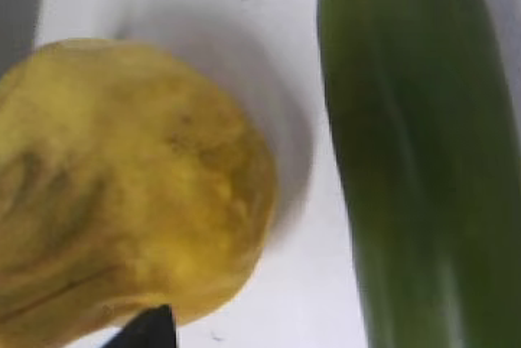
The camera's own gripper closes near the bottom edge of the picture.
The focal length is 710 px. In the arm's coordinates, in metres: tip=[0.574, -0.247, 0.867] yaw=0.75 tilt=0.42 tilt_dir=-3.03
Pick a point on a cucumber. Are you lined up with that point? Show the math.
Cucumber: at (429, 240)
Where the gripper would land: (399, 293)
Offset right in the image ≈ 0.007 m
Offset up in the image ≈ 0.013 m
Image right, in the arm's axes = (cos(yaw), sin(yaw)) = (cos(0.75), sin(0.75)) = (0.732, 0.682)
Image up, in the arm's axes = (-sin(yaw), cos(yaw)) = (-0.682, 0.732)
Move = offset right × image right + offset up × image up = 0.007 × (0.732, 0.682) + 0.013 × (-0.682, 0.732) = (-0.004, 0.014) m
New position = tip + move = (0.574, -0.247) + (-0.004, 0.014) = (0.570, -0.233) m
Length of the move = √((-0.004)² + 0.014²) = 0.015 m
Lined up (within 0.02 m)? 0.015 < 0.02, so yes
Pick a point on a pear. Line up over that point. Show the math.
Pear: at (113, 210)
Where the gripper would land: (399, 293)
Offset right in the image ≈ -0.055 m
Offset up in the image ≈ 0.019 m
Image right, in the arm's axes = (cos(yaw), sin(yaw)) = (cos(0.75), sin(0.75)) = (0.732, 0.682)
Image up, in the arm's axes = (-sin(yaw), cos(yaw)) = (-0.682, 0.732)
Move = offset right × image right + offset up × image up = -0.055 × (0.732, 0.682) + 0.019 × (-0.682, 0.732) = (-0.053, -0.024) m
New position = tip + move = (0.574, -0.247) + (-0.053, -0.024) = (0.521, -0.271) m
Length of the move = √((-0.053)² + (-0.024)²) = 0.058 m
Lined up before the move (within 0.02 m)? 0.058 ≥ 0.02, so no
